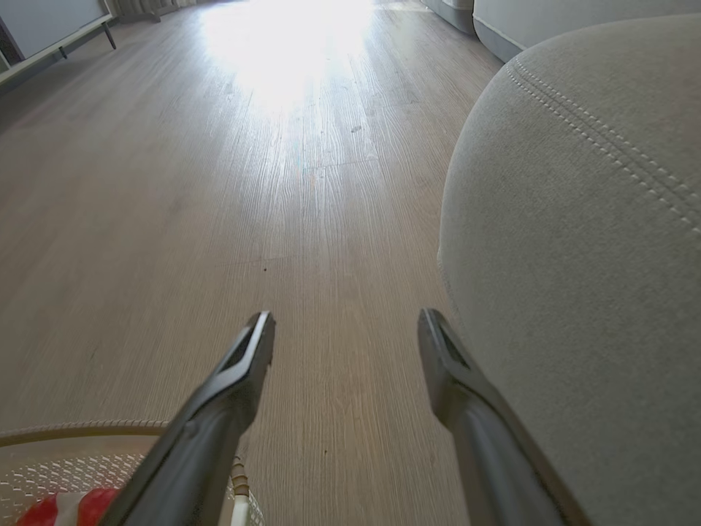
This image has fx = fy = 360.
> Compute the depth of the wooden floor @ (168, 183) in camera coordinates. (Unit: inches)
approximately 33.3 in
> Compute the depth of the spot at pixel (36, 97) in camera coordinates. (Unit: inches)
approximately 57.7 in
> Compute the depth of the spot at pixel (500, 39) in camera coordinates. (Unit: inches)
approximately 41.6 in
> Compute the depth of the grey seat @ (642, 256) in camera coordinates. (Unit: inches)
approximately 6.6 in
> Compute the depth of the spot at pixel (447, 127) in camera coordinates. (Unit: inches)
approximately 35.7 in
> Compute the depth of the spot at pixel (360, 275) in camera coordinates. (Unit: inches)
approximately 23.1 in
